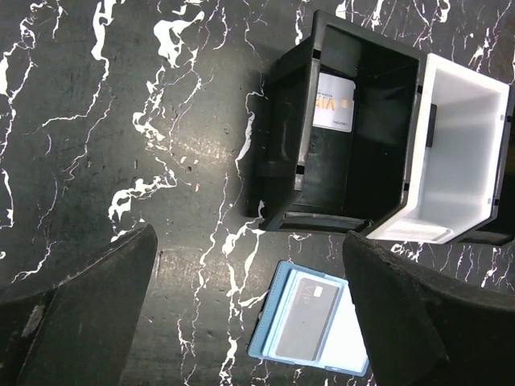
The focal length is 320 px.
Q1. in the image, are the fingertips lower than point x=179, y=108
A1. yes

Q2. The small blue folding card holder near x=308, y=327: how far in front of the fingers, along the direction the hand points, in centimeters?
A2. 2.7 centimeters

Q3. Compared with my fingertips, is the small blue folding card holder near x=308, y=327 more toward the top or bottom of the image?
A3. bottom

